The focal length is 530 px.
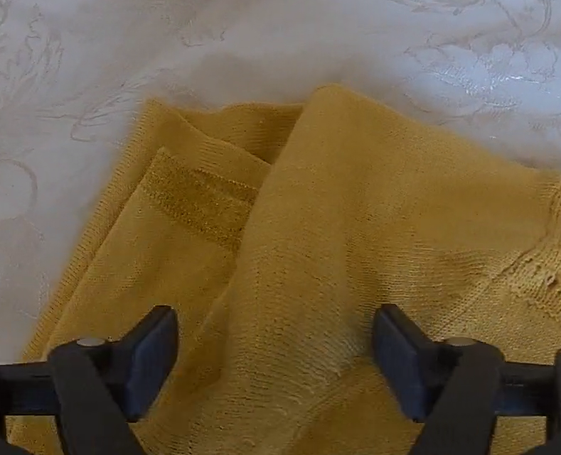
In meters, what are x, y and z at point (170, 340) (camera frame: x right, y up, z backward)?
(-0.026, -0.027, -0.120)

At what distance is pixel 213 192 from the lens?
192 millimetres

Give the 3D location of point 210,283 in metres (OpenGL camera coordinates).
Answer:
(-0.024, -0.019, -0.180)

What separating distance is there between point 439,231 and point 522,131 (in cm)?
7.3

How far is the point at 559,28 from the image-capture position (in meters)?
0.223

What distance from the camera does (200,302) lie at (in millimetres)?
177

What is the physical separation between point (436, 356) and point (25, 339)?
147 millimetres

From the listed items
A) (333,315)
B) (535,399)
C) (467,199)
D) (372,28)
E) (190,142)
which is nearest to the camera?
(535,399)

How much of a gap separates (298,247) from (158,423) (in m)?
0.072

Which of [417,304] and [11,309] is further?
[11,309]

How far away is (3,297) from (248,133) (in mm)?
115

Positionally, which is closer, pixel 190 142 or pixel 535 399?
pixel 535 399

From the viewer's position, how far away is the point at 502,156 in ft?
0.649

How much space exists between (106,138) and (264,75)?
7.2cm

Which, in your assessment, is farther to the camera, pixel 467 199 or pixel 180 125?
pixel 180 125

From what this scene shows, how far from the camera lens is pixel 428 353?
97mm

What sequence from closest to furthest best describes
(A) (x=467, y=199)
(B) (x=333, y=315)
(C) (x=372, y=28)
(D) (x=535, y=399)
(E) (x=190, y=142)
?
(D) (x=535, y=399), (B) (x=333, y=315), (A) (x=467, y=199), (E) (x=190, y=142), (C) (x=372, y=28)

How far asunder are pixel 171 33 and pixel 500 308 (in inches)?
7.22

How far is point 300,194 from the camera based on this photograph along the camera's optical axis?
6.68 inches

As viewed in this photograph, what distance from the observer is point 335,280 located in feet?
0.512

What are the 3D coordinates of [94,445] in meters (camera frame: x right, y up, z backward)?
(-0.024, -0.029, -0.062)

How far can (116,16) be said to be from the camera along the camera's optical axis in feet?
0.788

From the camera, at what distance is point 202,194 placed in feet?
0.628
